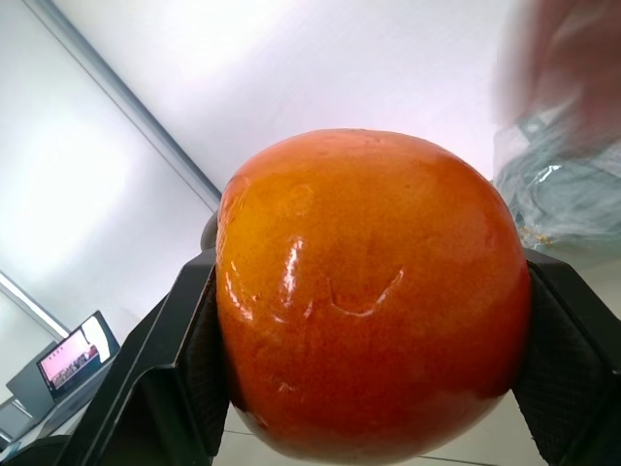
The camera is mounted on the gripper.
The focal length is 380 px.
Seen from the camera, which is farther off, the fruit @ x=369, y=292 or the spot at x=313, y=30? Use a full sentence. Checking the fruit @ x=369, y=292 against the spot at x=313, y=30, the farther from the camera turns out to be the spot at x=313, y=30.
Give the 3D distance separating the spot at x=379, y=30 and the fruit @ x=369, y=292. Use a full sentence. Taking depth into account, the spot at x=379, y=30 and the fruit @ x=369, y=292 are 61.1 cm apart.
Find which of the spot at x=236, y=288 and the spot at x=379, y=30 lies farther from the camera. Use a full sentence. Comparing the spot at x=236, y=288 with the spot at x=379, y=30, the object at greater depth is the spot at x=379, y=30.
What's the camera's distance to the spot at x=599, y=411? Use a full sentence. The distance from the camera to the spot at x=599, y=411 is 5.8 cm.
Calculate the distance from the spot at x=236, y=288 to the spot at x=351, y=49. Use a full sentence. Taking depth into account, the spot at x=236, y=288 and the spot at x=351, y=49 are 65.2 cm apart.
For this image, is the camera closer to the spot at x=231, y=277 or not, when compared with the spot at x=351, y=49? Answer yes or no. Yes
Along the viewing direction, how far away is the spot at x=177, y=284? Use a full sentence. The spot at x=177, y=284 lies at roughly 7.1 cm from the camera.
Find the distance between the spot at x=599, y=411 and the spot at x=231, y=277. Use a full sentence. The real-world distance between the spot at x=599, y=411 and the spot at x=231, y=277 is approximately 6.1 cm.
